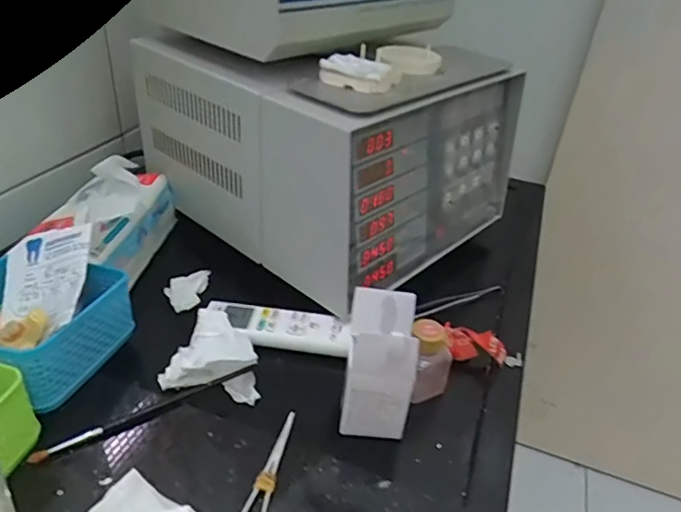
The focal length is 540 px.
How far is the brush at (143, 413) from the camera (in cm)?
43.7
